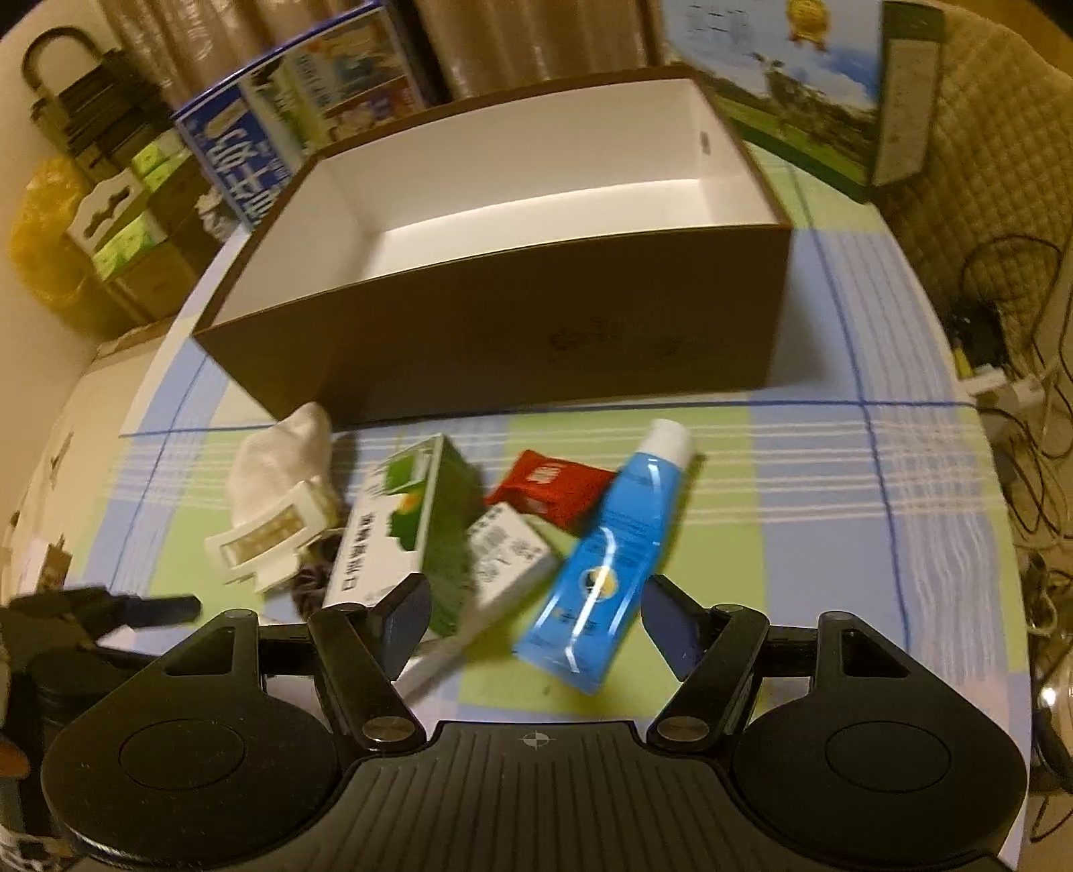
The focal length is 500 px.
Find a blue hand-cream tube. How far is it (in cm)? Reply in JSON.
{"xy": [575, 637], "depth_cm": 23.1}
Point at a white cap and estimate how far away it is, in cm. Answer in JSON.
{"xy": [668, 440], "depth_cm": 24.9}
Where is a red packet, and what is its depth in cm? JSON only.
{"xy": [553, 488], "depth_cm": 25.0}
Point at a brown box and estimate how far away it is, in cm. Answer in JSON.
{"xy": [475, 298], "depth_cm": 22.9}
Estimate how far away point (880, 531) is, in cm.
21.9
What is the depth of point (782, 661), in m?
0.081
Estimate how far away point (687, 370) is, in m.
0.270
